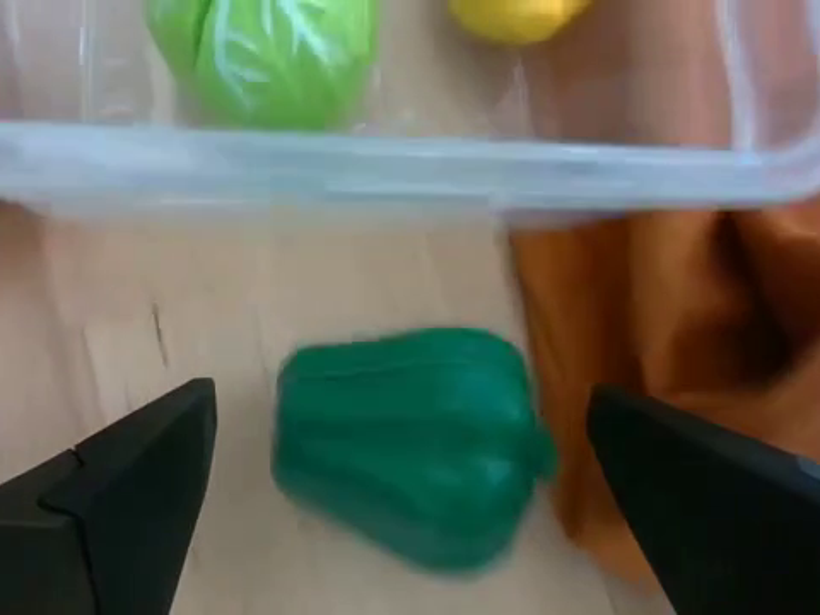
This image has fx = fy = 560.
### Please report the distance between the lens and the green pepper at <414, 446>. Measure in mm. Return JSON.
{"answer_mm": 100}

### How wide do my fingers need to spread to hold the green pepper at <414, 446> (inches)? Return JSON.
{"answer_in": 2.1}

